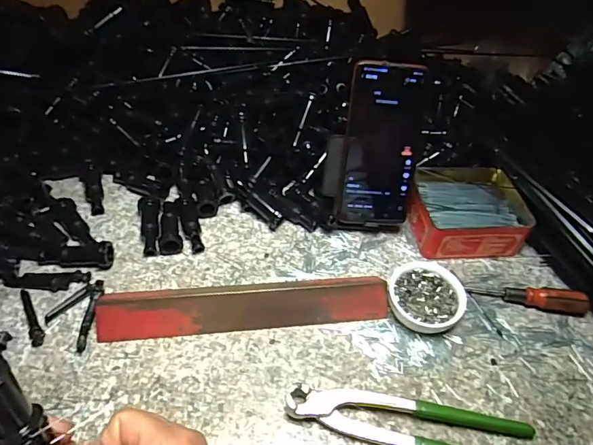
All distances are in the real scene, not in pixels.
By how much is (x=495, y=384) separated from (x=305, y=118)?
34.3cm

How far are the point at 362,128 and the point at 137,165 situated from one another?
0.901 feet

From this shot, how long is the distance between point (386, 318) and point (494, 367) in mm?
106

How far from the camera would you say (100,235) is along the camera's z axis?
0.470 meters

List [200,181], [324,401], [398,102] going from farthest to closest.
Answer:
1. [200,181]
2. [398,102]
3. [324,401]

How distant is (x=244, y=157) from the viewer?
50.5cm

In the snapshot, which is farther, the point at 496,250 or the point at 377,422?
the point at 496,250

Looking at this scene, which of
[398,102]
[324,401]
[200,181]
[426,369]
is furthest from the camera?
[200,181]

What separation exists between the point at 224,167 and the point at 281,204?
3.67 inches

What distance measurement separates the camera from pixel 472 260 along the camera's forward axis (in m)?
0.485

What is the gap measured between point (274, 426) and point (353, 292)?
139 mm

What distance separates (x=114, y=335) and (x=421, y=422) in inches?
10.62

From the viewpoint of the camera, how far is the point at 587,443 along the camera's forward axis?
35.5cm

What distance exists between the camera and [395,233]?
50.6cm

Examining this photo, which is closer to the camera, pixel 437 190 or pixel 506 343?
pixel 506 343

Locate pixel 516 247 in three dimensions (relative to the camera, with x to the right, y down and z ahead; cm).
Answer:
(24.5, 2.8, 47.9)

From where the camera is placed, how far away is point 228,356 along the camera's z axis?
38.7 cm

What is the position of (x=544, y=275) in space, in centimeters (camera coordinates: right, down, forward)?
(27.5, 5.8, 47.6)

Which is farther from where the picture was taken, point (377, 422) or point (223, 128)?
point (223, 128)

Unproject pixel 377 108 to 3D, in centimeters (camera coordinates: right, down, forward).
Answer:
(8.1, -11.4, 43.8)

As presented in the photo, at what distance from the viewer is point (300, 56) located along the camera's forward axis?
590 mm

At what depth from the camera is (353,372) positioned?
0.384m

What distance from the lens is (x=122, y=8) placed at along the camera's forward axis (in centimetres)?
58.9
